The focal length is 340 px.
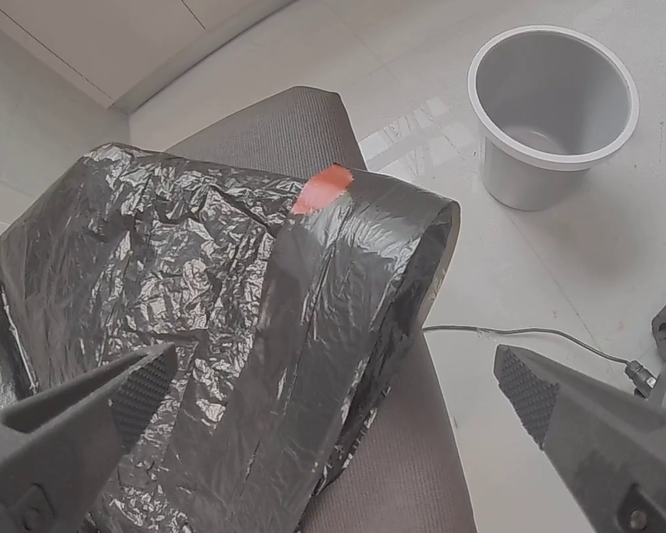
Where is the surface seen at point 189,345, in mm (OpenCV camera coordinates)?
(-67, 39, 157)

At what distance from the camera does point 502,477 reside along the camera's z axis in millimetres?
509

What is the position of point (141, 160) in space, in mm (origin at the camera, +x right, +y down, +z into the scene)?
(-117, -60, 183)

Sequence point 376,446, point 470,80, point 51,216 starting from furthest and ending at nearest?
point 470,80, point 51,216, point 376,446

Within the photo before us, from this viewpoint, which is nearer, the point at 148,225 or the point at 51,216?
the point at 148,225

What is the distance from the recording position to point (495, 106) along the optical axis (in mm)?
504

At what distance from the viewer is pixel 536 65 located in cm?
42.5

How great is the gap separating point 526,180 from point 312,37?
2.369 feet

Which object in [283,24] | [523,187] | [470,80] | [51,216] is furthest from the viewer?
[283,24]

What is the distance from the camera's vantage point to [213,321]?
154 mm

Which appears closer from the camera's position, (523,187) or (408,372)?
(408,372)

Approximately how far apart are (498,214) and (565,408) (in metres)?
0.587

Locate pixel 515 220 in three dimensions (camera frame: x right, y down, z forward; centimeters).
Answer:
(32.9, -7.2, 57.3)

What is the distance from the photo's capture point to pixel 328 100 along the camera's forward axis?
0.223 meters

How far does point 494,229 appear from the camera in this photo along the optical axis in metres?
0.583

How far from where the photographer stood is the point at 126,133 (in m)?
0.952

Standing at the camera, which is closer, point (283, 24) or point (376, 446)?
point (376, 446)

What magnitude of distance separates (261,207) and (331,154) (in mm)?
76

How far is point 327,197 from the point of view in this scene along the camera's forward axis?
5.66 inches

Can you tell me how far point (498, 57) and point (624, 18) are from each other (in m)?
0.572

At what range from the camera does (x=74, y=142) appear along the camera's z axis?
0.708m

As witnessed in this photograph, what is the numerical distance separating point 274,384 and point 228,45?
112.0cm

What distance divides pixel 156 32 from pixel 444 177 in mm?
871
